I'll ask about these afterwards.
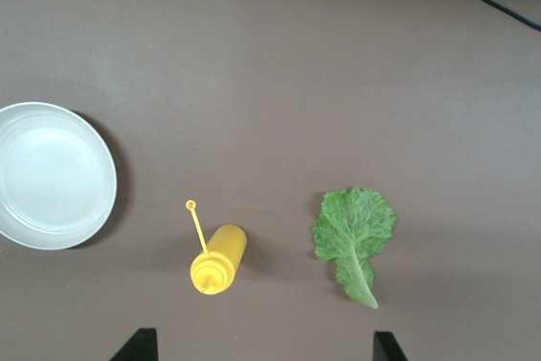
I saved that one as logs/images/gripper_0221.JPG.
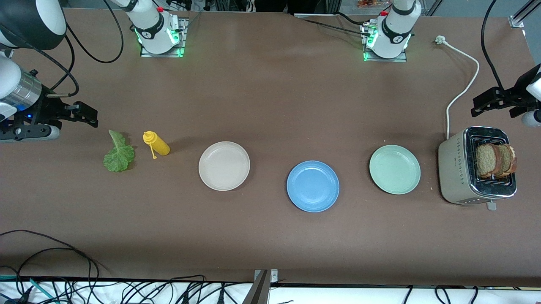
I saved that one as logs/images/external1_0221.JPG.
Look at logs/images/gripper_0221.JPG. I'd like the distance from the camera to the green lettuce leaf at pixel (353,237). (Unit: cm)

51.4 cm

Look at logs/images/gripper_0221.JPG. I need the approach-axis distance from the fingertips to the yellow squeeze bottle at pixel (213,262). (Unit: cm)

22.1 cm

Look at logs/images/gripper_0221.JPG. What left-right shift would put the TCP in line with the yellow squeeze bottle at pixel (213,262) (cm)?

7.0 cm left

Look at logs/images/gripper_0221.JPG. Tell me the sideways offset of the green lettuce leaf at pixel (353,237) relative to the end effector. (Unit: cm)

9.7 cm right

